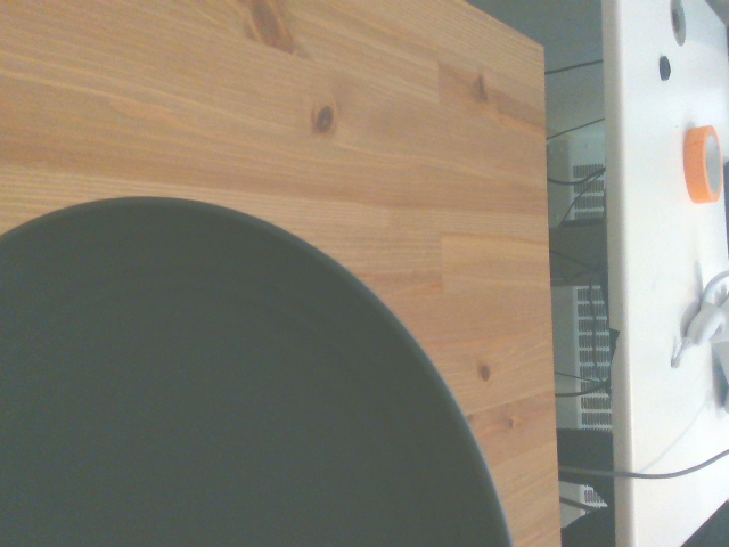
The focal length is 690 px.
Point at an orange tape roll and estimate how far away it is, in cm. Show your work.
Location: (703, 163)
Edge pixels: (698, 126), (708, 203)
Size in pixels = sqrt((708 - 698)^2 + (203 - 126)^2) = 78 px
True size ≈ 10.7 cm
Distance from the camera = focal length * true size / size in pixels = 690 * 10.7 / 78 = 94.7 cm
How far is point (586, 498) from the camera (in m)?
2.034
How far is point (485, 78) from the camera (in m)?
0.563
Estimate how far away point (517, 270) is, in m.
0.597
